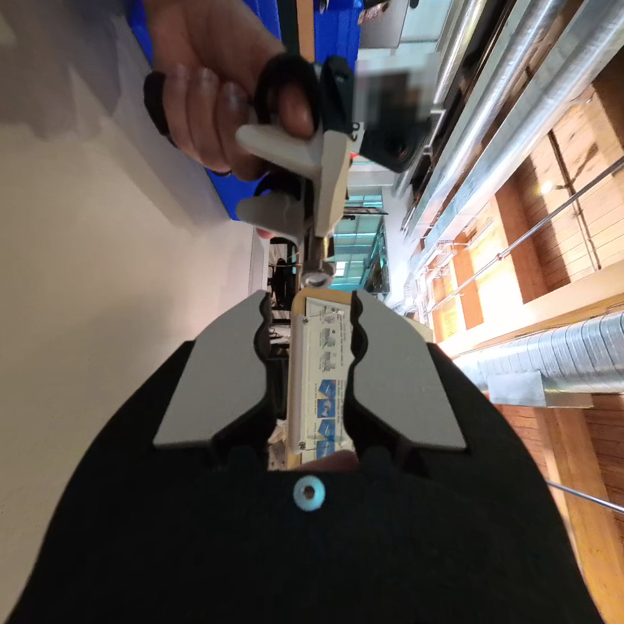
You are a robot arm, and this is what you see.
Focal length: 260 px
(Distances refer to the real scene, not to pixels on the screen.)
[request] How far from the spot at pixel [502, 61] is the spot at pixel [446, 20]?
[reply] 217 cm
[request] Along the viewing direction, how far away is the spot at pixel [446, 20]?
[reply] 386 cm
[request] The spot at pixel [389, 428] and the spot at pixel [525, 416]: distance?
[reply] 440 cm
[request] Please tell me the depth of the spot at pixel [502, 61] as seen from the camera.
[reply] 262 cm
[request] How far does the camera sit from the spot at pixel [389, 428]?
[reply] 6 cm
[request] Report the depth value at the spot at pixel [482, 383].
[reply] 280 cm
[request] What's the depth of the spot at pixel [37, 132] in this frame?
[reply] 15 cm
